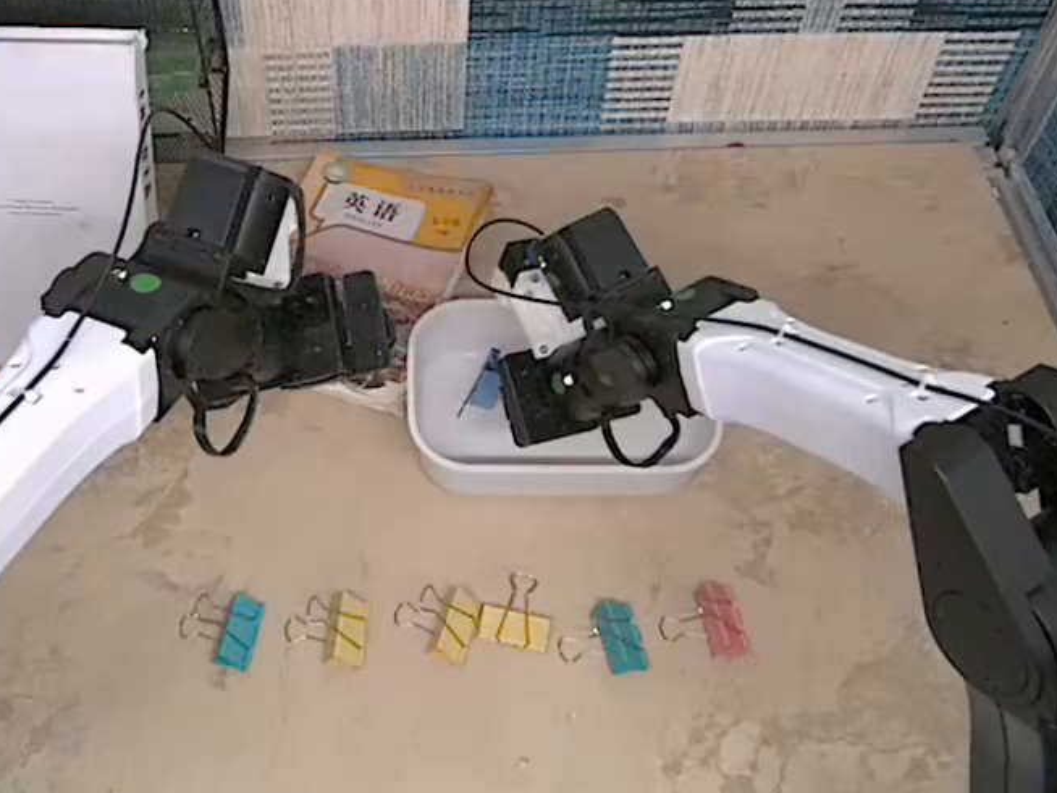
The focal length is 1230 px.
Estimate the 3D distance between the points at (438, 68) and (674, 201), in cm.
26.4
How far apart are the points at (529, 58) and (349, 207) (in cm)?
22.9
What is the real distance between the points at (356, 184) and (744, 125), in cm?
41.0
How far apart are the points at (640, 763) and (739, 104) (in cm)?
67.1
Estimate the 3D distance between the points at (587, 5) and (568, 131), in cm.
15.1
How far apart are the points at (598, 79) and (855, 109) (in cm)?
27.4
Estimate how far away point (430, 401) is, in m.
1.03
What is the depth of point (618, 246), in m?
0.80
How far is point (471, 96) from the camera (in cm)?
123.3
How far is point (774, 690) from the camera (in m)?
0.89
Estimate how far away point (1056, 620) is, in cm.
52.3
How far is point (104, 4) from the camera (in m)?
1.12
